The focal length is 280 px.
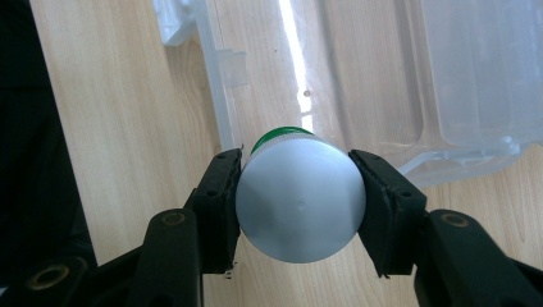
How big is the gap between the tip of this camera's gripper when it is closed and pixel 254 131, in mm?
151

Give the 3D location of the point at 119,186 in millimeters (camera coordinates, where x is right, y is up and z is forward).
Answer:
(-140, -30, 256)

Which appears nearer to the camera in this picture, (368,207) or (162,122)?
(368,207)

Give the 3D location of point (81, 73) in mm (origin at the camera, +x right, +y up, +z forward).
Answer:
(-170, 72, 248)

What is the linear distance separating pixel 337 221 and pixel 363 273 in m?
0.23

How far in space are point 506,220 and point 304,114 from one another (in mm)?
233

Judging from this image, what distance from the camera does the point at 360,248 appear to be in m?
0.27

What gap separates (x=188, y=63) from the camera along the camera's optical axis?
0.829 ft

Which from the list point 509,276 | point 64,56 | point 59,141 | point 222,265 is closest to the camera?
point 509,276

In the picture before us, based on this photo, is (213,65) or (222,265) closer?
(222,265)

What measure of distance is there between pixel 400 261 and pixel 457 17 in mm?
287

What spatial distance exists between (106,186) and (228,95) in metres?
0.14

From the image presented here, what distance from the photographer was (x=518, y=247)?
28.2 cm

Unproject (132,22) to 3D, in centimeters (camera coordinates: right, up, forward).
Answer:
(-12.4, 11.8, 24.8)

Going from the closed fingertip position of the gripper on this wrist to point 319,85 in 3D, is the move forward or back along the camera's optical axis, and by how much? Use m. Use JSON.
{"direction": "forward", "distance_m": 0.148}

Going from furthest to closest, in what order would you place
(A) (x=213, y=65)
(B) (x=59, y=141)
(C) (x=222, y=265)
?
(B) (x=59, y=141) > (A) (x=213, y=65) > (C) (x=222, y=265)

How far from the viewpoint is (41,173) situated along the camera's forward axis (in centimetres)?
30.5

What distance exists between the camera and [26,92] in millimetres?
284

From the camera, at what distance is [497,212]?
278 mm

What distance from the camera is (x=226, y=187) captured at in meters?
0.08

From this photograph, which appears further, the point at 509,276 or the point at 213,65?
the point at 213,65

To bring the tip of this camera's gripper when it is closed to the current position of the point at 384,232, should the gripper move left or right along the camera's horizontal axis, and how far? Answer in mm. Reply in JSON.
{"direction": "right", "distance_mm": 21}

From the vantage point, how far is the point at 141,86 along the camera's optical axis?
0.25 metres

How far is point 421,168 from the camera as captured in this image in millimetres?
164

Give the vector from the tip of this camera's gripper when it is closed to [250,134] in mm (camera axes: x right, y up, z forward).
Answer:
(-28, 24, 147)

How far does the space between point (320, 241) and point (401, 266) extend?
0.02m

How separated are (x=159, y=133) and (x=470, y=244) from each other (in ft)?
0.81
